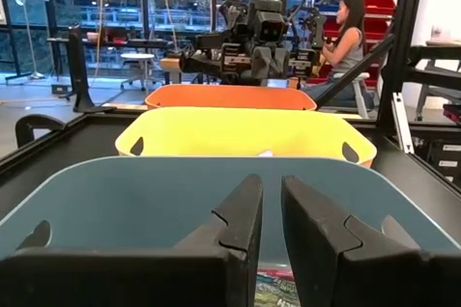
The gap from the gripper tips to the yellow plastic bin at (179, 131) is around 13.8 inches.
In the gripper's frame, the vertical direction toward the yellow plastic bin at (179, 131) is down.
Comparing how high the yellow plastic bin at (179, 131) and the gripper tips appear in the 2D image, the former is higher.
